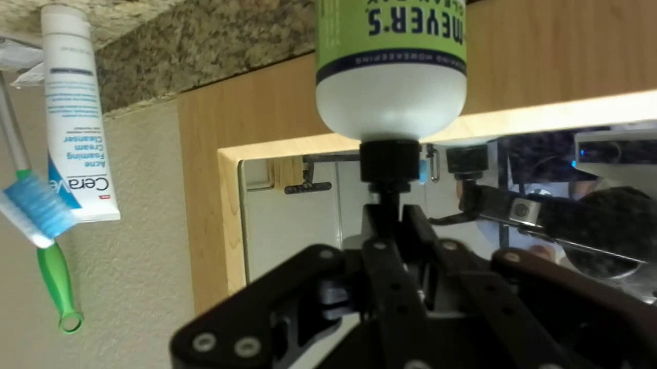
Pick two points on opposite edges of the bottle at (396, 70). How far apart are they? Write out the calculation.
Physical size ≈ 6.5 cm
Edge pixels: (315, 70), (466, 70)
Apparent size = 466 - 315 = 151 px
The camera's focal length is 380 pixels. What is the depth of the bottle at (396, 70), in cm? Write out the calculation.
Distance = focal length · physical size / apparent size = 380 · 6.5 / 151 = 16.4 cm
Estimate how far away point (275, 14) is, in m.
0.28
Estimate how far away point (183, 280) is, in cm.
40.5
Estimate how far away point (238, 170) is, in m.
0.34
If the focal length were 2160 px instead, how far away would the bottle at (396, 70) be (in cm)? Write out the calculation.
Distance = focal length · physical size / apparent size = 2160 · 6.5 / 151 = 93.0 cm
